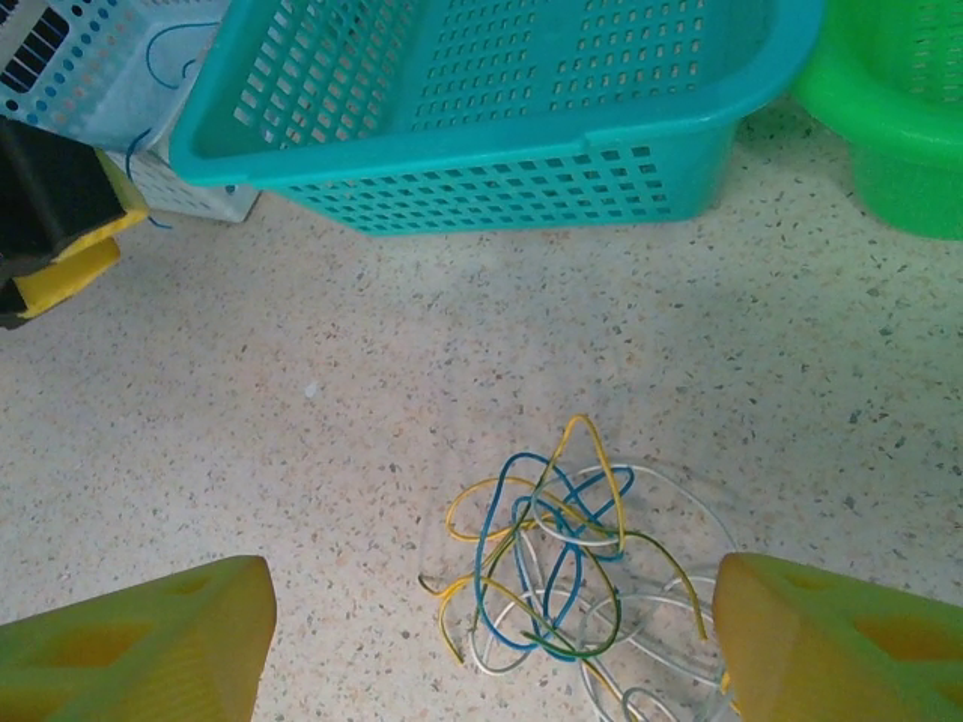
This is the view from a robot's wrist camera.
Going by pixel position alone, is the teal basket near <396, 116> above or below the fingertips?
Above

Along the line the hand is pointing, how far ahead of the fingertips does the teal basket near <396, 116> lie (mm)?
329

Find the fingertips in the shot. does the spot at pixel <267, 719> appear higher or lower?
Lower

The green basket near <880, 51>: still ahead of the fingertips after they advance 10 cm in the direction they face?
Yes

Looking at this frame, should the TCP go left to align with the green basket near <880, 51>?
No

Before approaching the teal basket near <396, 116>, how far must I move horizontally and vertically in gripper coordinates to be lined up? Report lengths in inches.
left: 2.3, then up: 2.0

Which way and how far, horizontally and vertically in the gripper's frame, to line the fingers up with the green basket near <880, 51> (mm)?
right: 172, then up: 83

